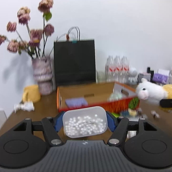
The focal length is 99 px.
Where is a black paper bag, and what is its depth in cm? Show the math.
Position in the image: (75, 62)
Edges: (54, 64), (95, 61)
Apparent size = √((95 − 54)² + (64 − 61)²) = 41 px
True size ≈ 25.3 cm
Distance = focal length × true size / apparent size = 99 × 25.3 / 41 = 61.1 cm
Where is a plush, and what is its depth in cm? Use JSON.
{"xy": [152, 92], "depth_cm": 18.3}
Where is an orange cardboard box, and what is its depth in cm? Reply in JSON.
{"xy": [86, 91], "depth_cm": 54.3}
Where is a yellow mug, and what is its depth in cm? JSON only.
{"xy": [32, 93], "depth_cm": 48.3}
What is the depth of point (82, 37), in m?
0.647
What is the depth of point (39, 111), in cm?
41.3
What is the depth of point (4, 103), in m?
0.663
